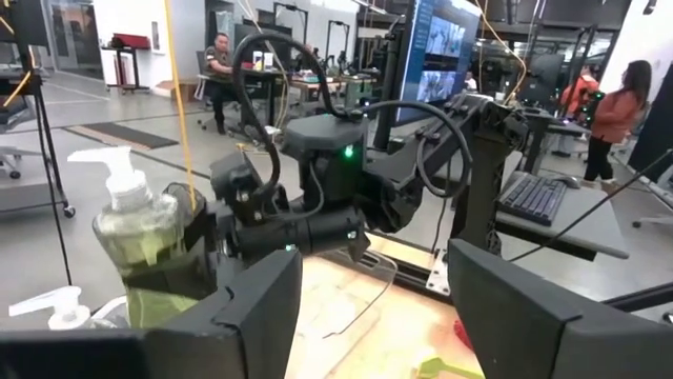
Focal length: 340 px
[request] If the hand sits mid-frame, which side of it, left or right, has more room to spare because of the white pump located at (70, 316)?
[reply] right
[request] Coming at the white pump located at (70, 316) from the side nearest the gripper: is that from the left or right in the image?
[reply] right
